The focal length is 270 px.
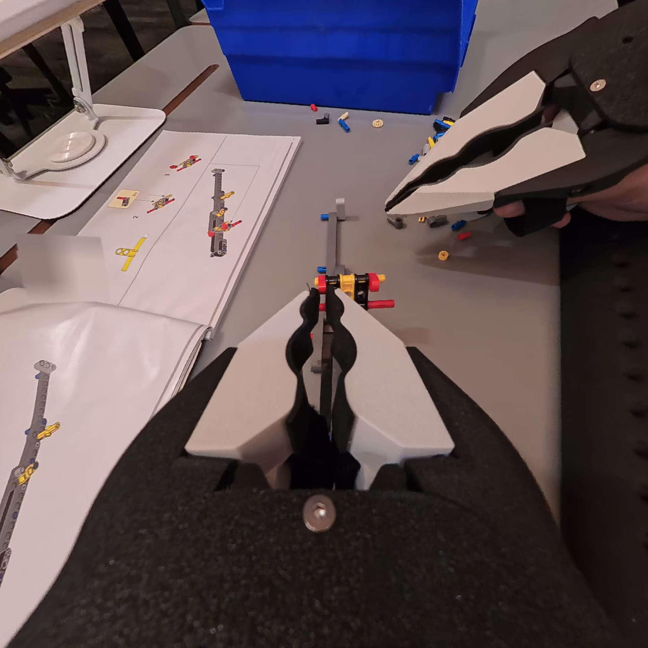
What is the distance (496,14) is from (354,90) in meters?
0.348

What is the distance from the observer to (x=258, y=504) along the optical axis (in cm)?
5.1

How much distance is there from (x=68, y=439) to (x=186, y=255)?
0.167 meters

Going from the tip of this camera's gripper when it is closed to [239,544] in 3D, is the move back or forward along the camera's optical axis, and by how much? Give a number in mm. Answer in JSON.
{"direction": "back", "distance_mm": 107}

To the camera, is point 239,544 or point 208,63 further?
point 208,63

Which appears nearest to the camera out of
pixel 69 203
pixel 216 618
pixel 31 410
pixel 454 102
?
pixel 216 618

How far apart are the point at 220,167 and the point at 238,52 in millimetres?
155

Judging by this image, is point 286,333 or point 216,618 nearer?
point 216,618

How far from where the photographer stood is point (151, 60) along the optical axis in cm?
48.5

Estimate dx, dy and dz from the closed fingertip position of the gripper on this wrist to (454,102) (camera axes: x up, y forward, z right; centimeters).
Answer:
(26.3, 18.8, 16.4)

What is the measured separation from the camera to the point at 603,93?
0.133 metres

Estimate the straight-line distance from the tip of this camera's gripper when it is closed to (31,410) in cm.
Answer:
22.8

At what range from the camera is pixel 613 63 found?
13.3cm

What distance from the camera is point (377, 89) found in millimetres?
325

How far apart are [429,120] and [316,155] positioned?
5.72 inches

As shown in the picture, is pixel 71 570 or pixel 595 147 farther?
pixel 595 147

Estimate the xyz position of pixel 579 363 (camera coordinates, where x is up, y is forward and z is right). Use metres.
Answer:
(-0.025, 0.173, 0.163)

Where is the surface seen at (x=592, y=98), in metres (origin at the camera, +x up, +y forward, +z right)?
(0.113, 0.136, 0.134)

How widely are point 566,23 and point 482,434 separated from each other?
676 millimetres

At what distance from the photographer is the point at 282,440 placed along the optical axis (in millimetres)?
68

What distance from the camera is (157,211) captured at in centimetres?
29.1

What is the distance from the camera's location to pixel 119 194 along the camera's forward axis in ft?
1.017

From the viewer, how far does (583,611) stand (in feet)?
0.138

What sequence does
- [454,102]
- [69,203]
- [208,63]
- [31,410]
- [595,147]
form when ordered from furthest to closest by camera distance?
[208,63]
[454,102]
[69,203]
[31,410]
[595,147]

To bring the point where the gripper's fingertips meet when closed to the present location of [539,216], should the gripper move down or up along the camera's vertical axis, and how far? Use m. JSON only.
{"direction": "up", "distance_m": 0.052}

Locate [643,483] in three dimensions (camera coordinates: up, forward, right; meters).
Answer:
(-0.080, 0.136, 0.160)

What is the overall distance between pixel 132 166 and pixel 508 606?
0.469 m
